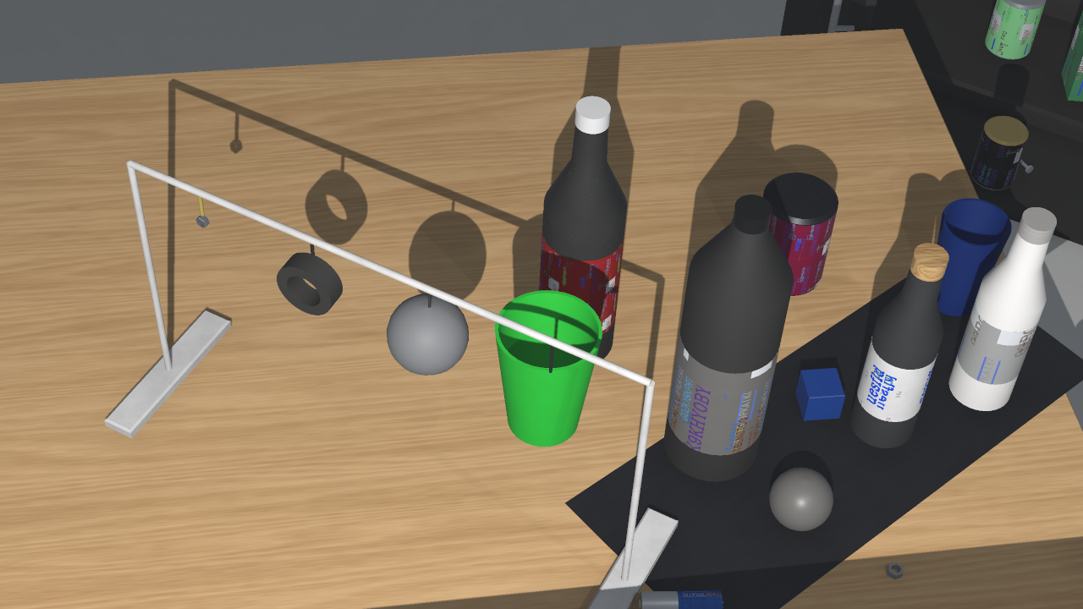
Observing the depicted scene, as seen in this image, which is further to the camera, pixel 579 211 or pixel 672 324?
pixel 672 324

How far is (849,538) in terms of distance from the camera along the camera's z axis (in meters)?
1.547

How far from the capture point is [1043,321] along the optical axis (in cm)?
273.6

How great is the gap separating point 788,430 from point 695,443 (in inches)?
4.81

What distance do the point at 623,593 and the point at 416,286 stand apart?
1.116 feet

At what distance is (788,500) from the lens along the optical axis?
151.5 centimetres

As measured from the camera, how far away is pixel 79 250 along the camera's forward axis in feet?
5.743

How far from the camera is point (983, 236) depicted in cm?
171.2

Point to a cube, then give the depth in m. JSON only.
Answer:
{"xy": [820, 394], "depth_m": 1.614}

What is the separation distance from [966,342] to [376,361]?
564 mm

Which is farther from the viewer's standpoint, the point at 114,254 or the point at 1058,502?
the point at 114,254

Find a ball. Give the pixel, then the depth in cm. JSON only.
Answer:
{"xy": [801, 499], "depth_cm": 151.1}

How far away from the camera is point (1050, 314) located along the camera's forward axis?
2.748 metres

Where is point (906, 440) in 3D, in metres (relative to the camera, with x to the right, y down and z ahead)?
(0.345, 0.128, 1.622)

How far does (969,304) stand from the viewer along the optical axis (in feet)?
5.656

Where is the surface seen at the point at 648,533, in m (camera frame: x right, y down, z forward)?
(0.095, 0.204, 1.528)

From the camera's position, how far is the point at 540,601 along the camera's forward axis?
1.489m

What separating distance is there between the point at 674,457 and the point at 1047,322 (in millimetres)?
1340
